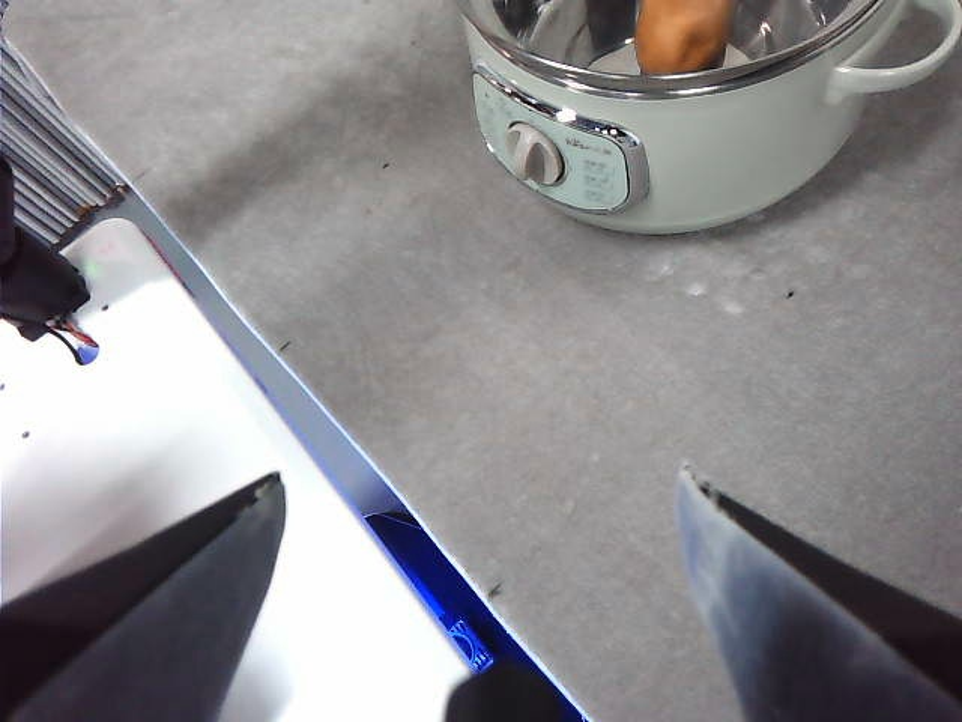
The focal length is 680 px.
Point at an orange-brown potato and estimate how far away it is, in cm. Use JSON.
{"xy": [680, 33], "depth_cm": 38.7}
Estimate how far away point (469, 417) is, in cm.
42.1
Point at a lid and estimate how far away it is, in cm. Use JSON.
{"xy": [576, 44], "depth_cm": 47.6}
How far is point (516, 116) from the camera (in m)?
0.376
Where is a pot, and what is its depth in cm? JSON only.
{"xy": [633, 151], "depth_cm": 35.4}
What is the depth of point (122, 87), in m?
0.606
